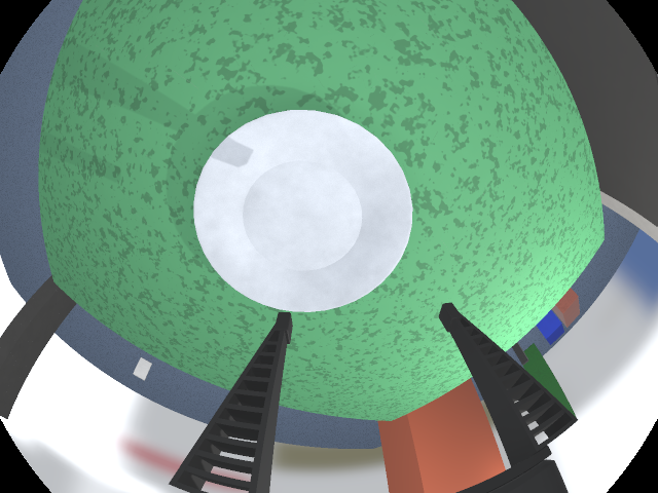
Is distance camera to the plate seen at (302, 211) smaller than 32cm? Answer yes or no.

yes

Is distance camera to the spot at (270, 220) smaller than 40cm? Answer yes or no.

yes

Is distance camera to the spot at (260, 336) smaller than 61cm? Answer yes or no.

yes

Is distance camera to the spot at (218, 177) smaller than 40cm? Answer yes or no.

yes

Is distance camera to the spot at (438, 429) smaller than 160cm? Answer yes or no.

yes

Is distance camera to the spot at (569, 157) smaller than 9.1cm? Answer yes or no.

no

